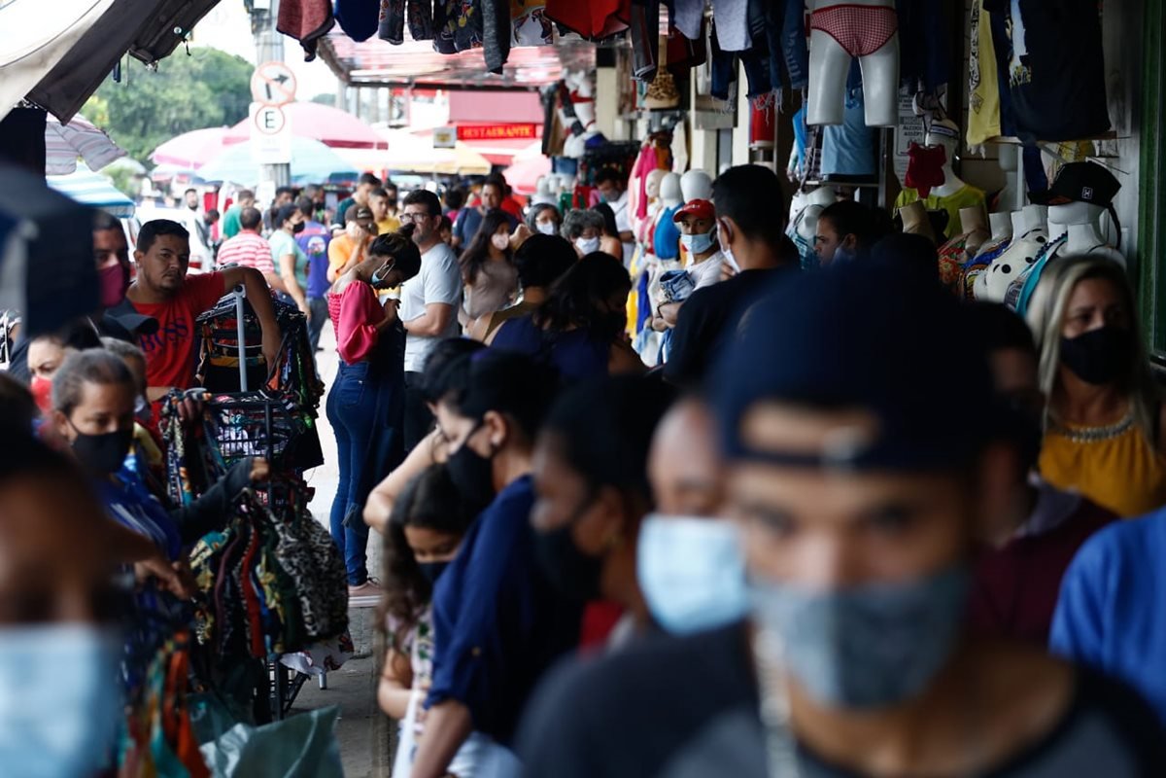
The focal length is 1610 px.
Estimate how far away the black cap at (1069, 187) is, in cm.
627.7
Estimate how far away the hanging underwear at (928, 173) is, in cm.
930.5
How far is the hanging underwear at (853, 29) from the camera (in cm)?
698.0
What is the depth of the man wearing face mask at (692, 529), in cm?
214.3
